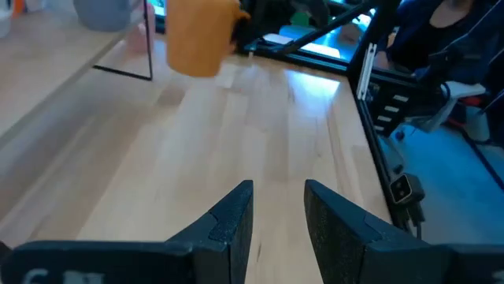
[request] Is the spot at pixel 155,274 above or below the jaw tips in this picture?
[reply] In the picture, the spot at pixel 155,274 is below the jaw tips.
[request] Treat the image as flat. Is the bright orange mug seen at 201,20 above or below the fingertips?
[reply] In the image, the bright orange mug seen at 201,20 is above the fingertips.
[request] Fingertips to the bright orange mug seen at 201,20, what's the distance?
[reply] I'd put it at 0.251 metres.
